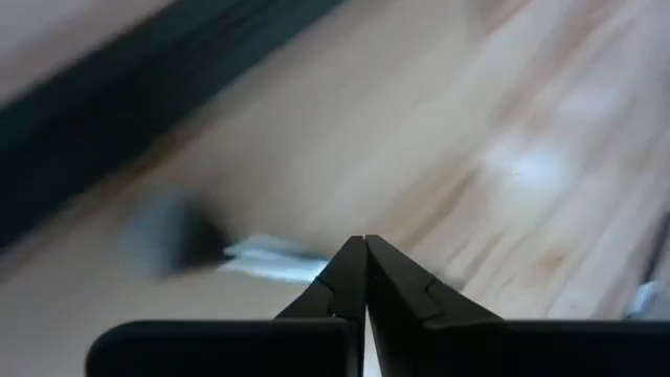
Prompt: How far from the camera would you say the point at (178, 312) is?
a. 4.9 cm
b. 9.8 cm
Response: b

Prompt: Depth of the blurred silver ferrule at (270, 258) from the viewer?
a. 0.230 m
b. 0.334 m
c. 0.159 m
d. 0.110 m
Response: d

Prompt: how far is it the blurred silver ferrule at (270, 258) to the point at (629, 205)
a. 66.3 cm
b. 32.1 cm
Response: b

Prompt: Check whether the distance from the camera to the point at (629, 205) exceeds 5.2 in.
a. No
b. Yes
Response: b

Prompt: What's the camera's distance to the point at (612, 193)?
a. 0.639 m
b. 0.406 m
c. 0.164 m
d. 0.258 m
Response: d

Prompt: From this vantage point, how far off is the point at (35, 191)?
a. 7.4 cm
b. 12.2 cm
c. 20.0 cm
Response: a

